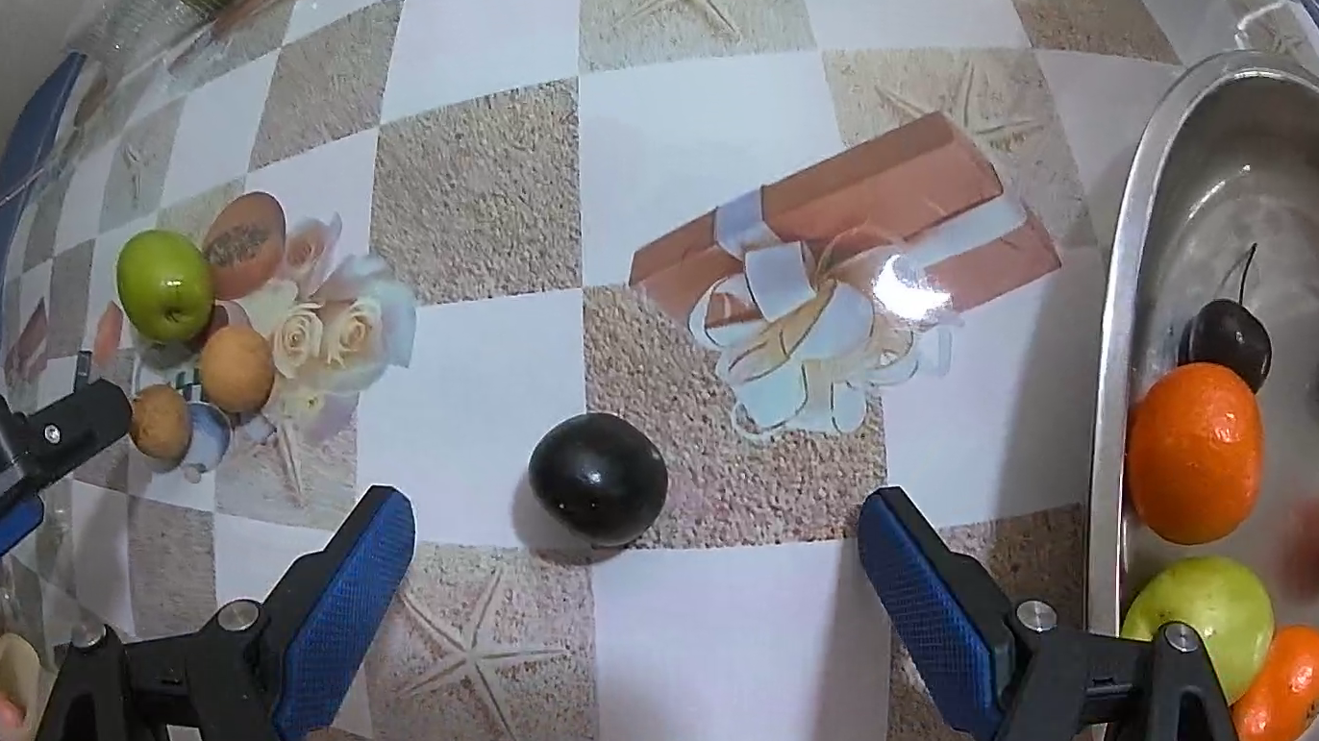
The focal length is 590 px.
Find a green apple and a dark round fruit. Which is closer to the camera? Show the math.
Green apple: pixel (161, 271), depth ≈ 14.6 cm
Dark round fruit: pixel (594, 470), depth ≈ 10.7 cm
Compare the depths: 10.7 < 14.6
Closer to the camera: dark round fruit
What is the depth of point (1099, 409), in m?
0.081
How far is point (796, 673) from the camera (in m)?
0.110
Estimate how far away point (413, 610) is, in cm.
13.2
